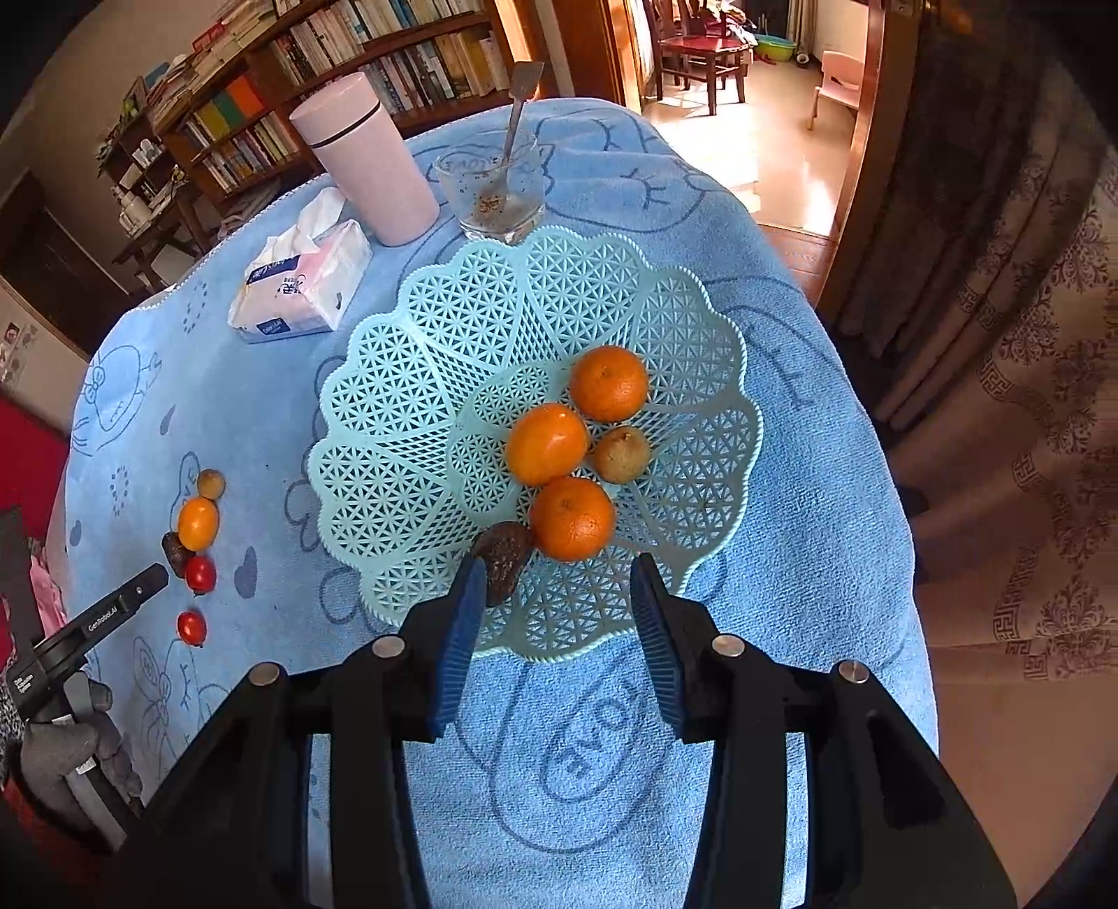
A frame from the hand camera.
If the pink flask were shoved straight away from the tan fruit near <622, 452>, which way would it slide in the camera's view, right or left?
left
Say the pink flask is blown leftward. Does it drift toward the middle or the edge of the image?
the edge
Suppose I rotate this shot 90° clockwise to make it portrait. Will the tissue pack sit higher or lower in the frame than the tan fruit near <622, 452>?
higher
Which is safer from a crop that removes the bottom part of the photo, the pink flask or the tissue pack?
the pink flask
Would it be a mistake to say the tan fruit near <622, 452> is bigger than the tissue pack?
yes
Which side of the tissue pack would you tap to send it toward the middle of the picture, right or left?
left
